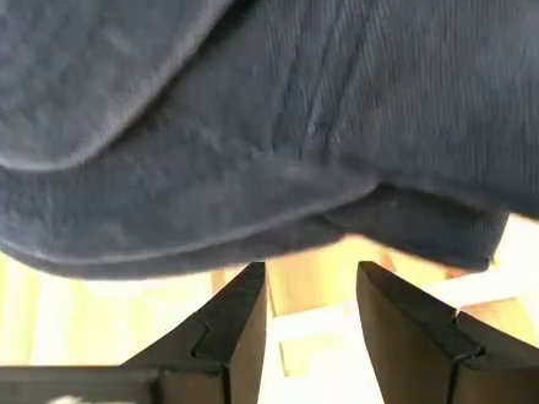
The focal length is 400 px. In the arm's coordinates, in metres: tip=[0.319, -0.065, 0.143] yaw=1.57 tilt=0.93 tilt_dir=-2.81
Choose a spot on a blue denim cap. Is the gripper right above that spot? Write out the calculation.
Blue denim cap: pixel (259, 120)
Where the gripper would land: (404, 360)
Error right in the image ≈ 0.003 m
Error up in the image ≈ 0.021 m
Image right, in the arm's axes = (cos(yaw), sin(yaw)) = (cos(1.57), sin(1.57)) = (0.001, 1.000)
Image up, in the arm's axes = (-sin(yaw), cos(yaw)) = (-1.000, 0.001)
Move = error right × image right + error up × image up = 0.003 × (0.001, 1.000) + 0.021 × (-1.000, 0.001) = (-0.021, 0.003) m
Goal = tip + move = (0.319, -0.065) + (-0.021, 0.003) = (0.298, -0.062) m
Distance to move = √((-0.021)² + 0.003²) = 0.021 m
Lined up (within 0.02 m)? 0.021 ≥ 0.02, so no
